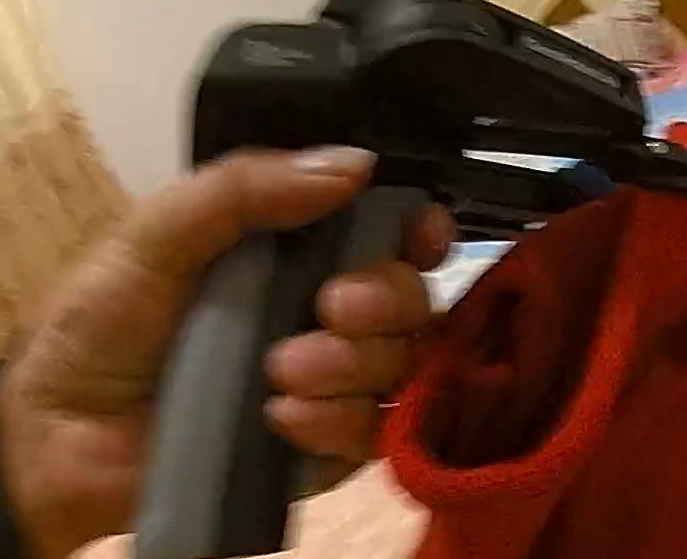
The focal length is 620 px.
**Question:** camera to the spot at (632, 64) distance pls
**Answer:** Its depth is about 129.0 centimetres.

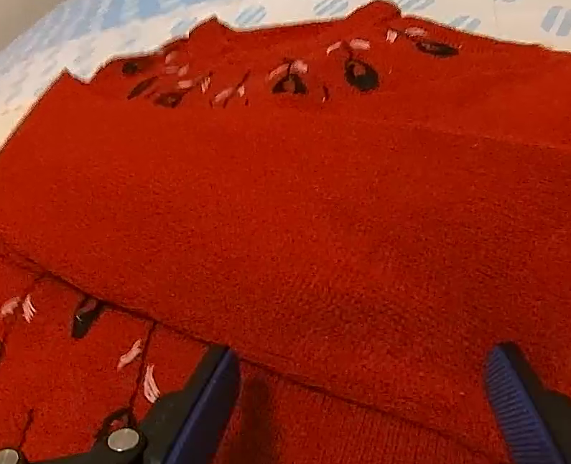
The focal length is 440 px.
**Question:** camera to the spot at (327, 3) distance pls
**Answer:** Its depth is about 31.8 centimetres.

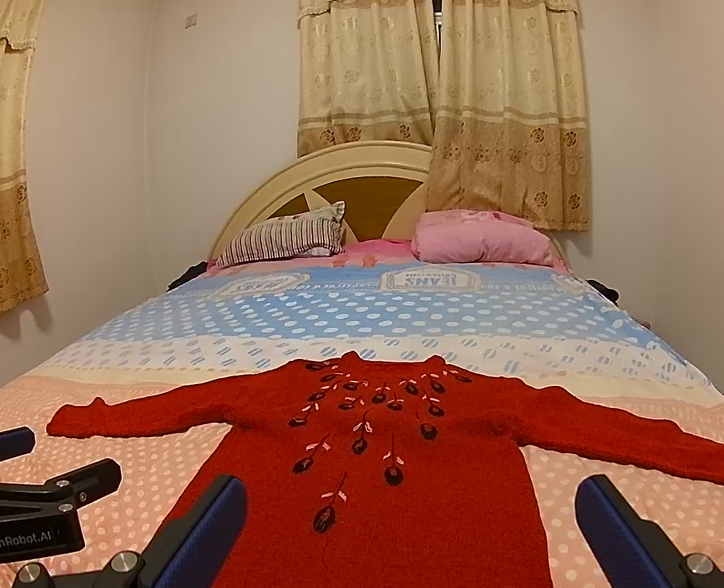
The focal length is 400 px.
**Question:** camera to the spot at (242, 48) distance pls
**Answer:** Its depth is about 194.3 centimetres.

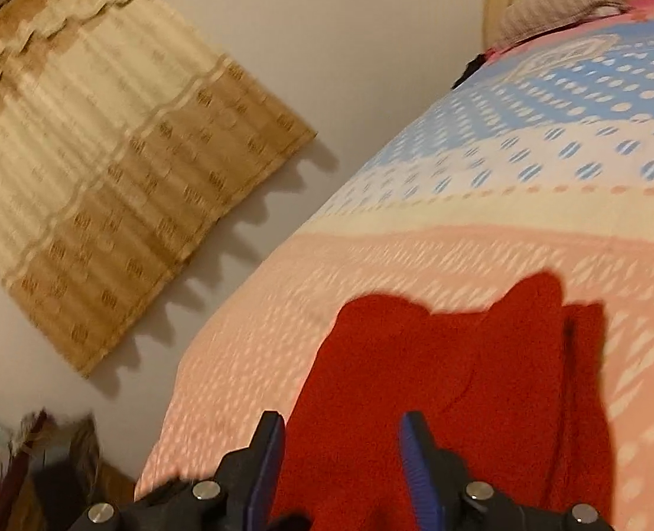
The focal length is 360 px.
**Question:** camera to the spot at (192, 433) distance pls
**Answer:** Its depth is about 42.4 centimetres.

